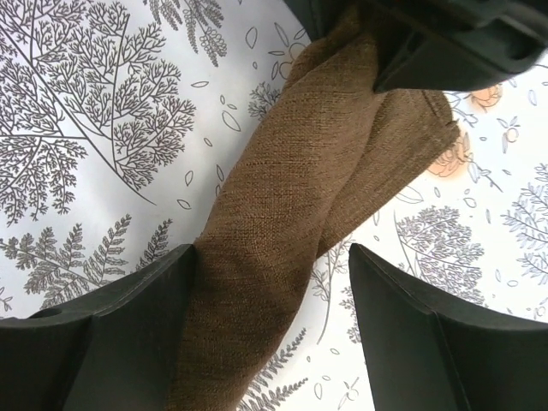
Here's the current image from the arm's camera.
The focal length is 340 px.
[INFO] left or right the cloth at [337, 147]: Right.
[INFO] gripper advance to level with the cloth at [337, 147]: 22 millimetres.
